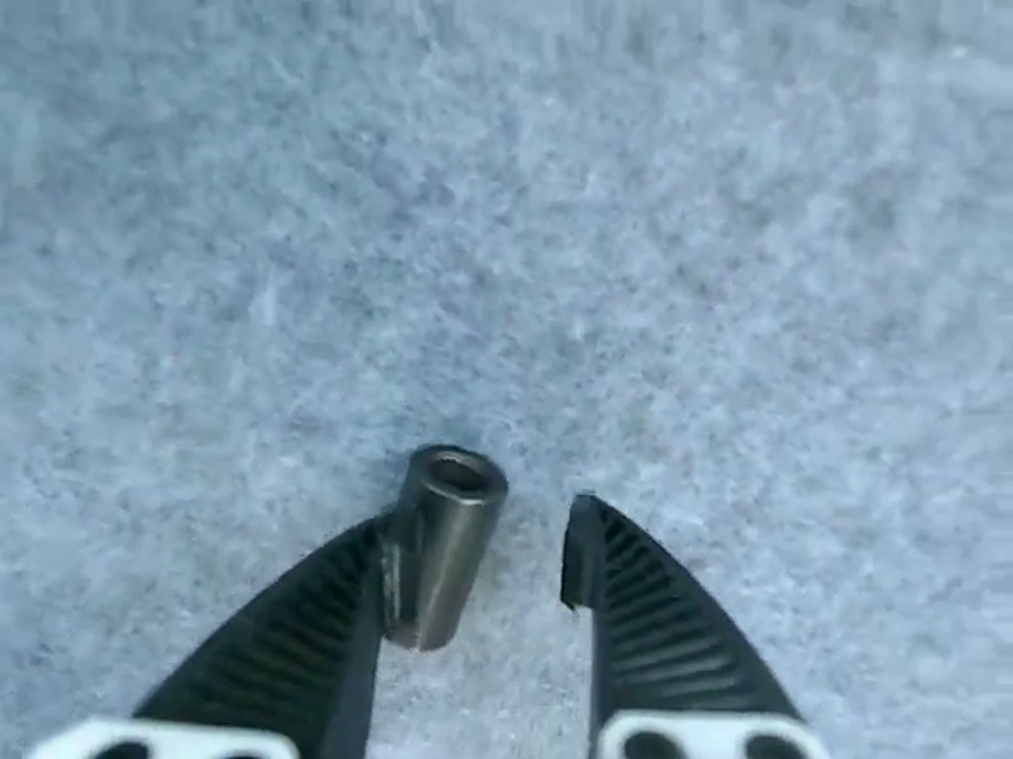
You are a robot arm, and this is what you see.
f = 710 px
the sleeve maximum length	34 millimetres
